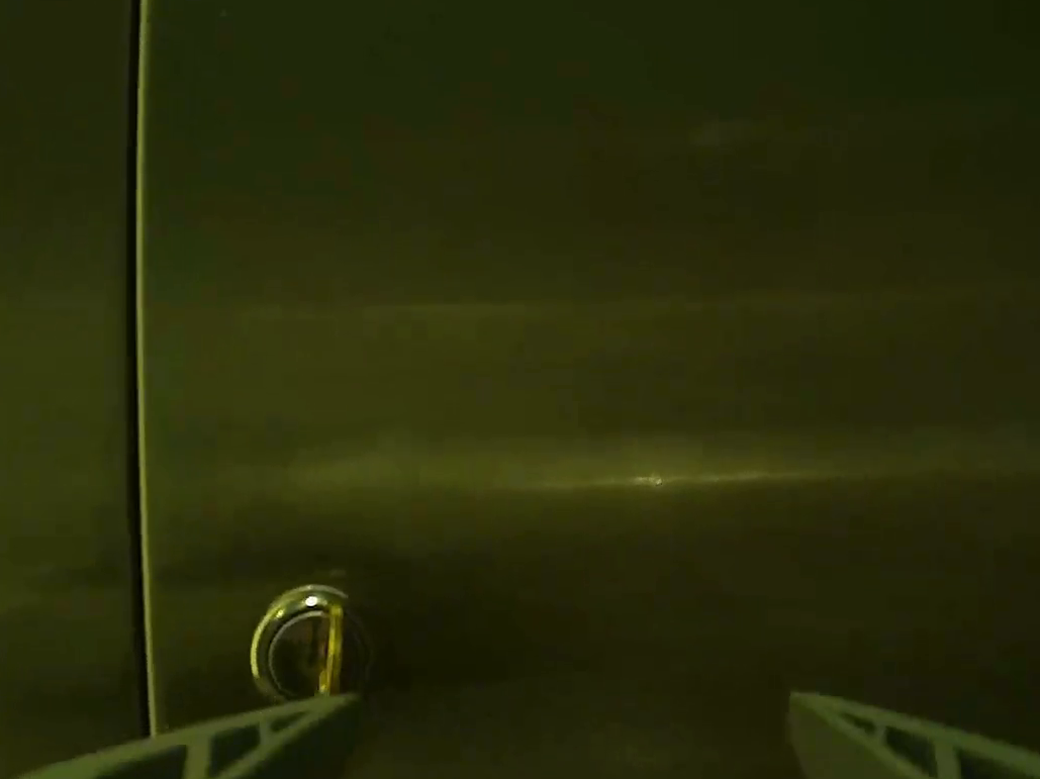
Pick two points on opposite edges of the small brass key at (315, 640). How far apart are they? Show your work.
Real size ≈ 1.8 cm
Endpoints: (249, 652), (360, 632)
Size in the image = √((360 − 249)² + (652 − 632)²) = 113 px
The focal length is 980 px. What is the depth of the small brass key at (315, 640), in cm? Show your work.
Distance from the camera = focal length × real size / size in the image = 980 × 1.8 / 113 = 15.6 cm
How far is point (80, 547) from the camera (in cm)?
15.0
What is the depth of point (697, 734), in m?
0.182
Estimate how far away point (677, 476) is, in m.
0.182
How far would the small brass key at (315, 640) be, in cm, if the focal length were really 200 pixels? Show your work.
Distance from the camera = focal length × real size / size in the image = 200 × 1.8 / 113 = 3.2 cm
